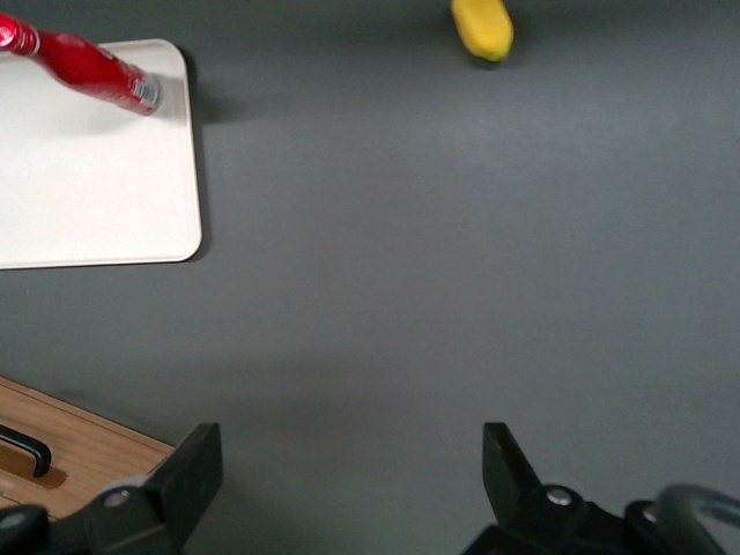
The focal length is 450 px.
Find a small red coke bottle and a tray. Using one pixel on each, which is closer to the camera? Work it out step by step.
Small red coke bottle: at (83, 66), depth ~ 42.6 cm
Tray: at (98, 184), depth ~ 56.5 cm
Compare the depths: 42.6 < 56.5
Answer: small red coke bottle
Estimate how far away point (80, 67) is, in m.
0.424
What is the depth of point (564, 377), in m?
0.548
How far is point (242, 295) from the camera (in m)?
0.568
